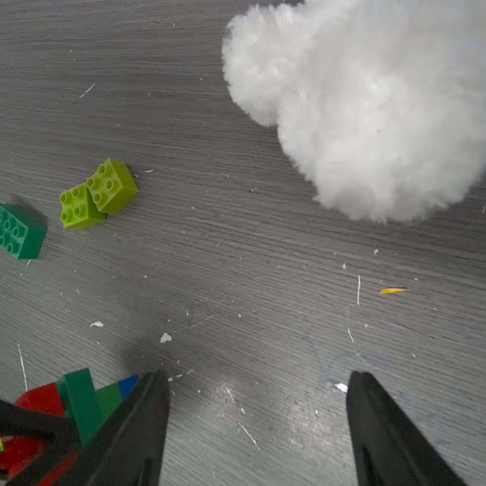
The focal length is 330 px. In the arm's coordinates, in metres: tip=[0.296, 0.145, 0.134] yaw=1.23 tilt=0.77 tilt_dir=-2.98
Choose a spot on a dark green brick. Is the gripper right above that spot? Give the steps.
Dark green brick: at (16, 230)
Where the gripper would land: (348, 324)
Gap right in the picture ≈ -0.312 m
Gap up in the picture ≈ 0.066 m
Picture right, in the arm's axes = (cos(yaw), sin(yaw)) = (cos(1.23), sin(1.23)) = (0.334, 0.942)
Picture up, in the arm's axes = (-sin(yaw), cos(yaw)) = (-0.942, 0.334)
Move = gap right × picture right + gap up × picture up = -0.312 × (0.334, 0.942) + 0.066 × (-0.942, 0.334) = (-0.166, -0.272) m
New position = tip + move = (0.296, 0.145) + (-0.166, -0.272) = (0.130, -0.127) m
Length of the move = √((-0.166)² + (-0.272)²) = 0.319 m
Lined up (within 0.02 m)? 0.319 ≥ 0.02, so no
